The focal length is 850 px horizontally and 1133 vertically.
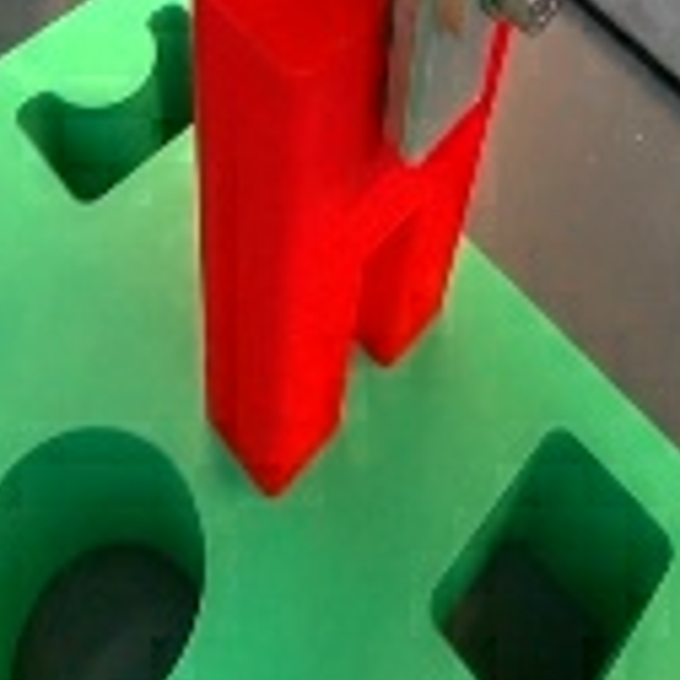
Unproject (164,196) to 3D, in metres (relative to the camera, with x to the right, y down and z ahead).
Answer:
(-0.049, -0.030, 0.234)

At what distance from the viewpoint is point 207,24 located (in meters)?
0.127

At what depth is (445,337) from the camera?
222 mm

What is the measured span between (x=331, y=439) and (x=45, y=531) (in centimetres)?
7.7

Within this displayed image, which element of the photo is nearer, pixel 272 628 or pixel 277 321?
pixel 277 321

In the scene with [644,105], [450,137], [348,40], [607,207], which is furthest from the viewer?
[644,105]

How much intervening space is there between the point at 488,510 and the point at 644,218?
0.146m

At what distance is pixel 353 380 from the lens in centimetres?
21.4

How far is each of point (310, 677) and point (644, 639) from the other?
7.3 cm

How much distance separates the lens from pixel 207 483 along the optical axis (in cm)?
19.9

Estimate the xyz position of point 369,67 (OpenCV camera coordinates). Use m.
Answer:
(0.005, -0.032, 0.131)

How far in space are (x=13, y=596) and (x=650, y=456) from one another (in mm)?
160

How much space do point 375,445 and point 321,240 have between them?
6.8 centimetres

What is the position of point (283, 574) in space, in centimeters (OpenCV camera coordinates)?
(-1.3, 3.8, 19.2)

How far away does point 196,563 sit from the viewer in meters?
0.217

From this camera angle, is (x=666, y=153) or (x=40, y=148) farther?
(x=666, y=153)

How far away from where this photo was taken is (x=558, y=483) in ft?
0.741

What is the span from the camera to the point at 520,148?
1.052 feet

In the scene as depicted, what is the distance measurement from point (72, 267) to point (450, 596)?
11.5 centimetres

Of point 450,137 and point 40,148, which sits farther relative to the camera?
point 40,148

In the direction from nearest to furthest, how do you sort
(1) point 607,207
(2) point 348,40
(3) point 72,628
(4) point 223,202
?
(2) point 348,40, (4) point 223,202, (3) point 72,628, (1) point 607,207

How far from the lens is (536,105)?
332 mm

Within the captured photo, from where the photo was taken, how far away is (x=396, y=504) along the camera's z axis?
20.1cm
